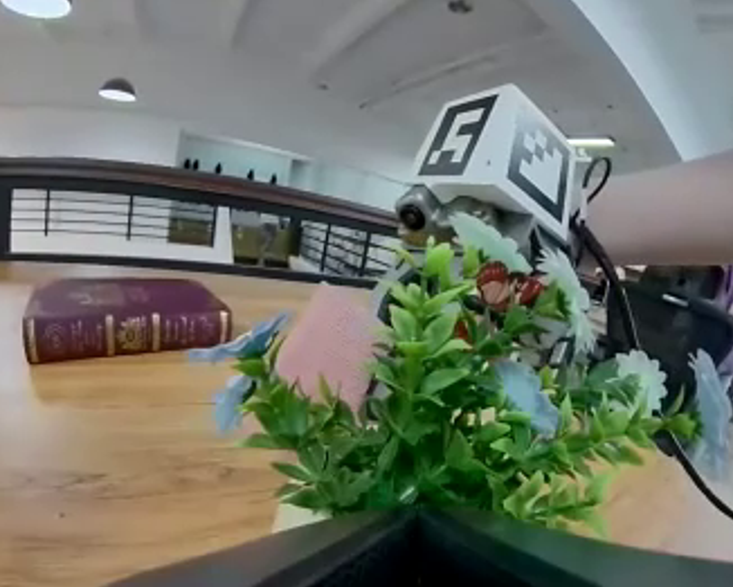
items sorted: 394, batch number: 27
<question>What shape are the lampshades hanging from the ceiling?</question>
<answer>Rounded, like a dome.</answer>
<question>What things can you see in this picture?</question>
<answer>There is a thick book, a leafy plant with flowers, a pink item, a white box with black and white markers, a cable, a railing, ceiling lights and part of an arm.</answer>
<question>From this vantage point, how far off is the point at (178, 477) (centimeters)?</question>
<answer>Approx. 18.7 cm.</answer>
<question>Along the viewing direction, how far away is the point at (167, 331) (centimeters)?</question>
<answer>Approx. 34.3 cm.</answer>
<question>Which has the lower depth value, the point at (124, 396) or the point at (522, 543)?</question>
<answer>The point at (522, 543).</answer>
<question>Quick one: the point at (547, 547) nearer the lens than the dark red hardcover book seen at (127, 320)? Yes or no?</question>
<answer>Yes.</answer>
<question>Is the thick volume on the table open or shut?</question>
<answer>It is shut and lying flat.</answer>
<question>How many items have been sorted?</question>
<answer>394 items</answer>
